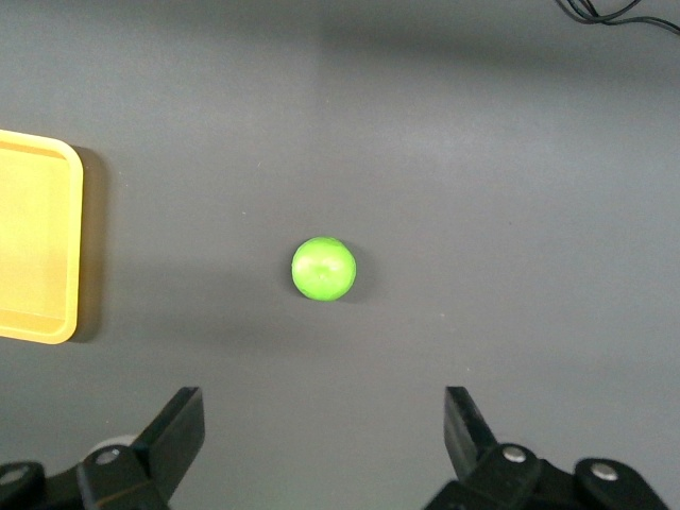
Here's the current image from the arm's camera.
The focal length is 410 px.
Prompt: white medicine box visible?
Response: No.

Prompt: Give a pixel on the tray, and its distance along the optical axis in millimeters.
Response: (37, 251), 541 mm

